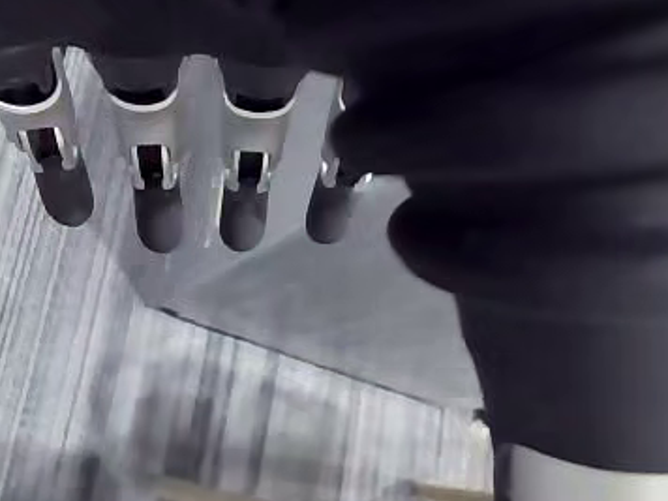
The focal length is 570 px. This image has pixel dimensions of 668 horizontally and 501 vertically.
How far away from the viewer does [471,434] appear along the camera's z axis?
873 millimetres

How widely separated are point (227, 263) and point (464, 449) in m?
0.539

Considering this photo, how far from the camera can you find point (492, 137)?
44 mm

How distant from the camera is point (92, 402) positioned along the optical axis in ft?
1.817

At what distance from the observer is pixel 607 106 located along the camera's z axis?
0.127 ft

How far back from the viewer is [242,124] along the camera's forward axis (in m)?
0.141

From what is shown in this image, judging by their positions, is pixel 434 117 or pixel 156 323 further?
pixel 156 323

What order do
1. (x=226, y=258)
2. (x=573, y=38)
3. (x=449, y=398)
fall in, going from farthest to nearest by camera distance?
(x=449, y=398)
(x=226, y=258)
(x=573, y=38)

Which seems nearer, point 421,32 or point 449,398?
point 421,32

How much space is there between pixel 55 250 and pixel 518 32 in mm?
609

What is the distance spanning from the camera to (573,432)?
68 millimetres

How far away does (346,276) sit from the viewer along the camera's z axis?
0.474 meters

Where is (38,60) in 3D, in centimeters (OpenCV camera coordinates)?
(-4.9, -3.1, 9.3)

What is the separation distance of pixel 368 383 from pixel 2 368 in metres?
0.461

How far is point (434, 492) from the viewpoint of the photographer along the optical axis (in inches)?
31.37

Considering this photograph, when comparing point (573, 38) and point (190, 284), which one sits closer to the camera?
point (573, 38)

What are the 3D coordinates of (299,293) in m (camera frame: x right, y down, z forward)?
(-0.034, 0.041, 0.530)

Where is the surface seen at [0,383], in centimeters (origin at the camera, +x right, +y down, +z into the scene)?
(-32.4, 12.8, 50.8)

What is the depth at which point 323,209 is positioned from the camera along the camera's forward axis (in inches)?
6.40

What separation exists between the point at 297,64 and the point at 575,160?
0.039 metres

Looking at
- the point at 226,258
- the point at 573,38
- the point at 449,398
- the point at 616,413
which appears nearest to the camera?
the point at 573,38

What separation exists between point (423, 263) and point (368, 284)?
41.3 centimetres

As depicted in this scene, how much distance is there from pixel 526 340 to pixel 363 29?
0.034 metres
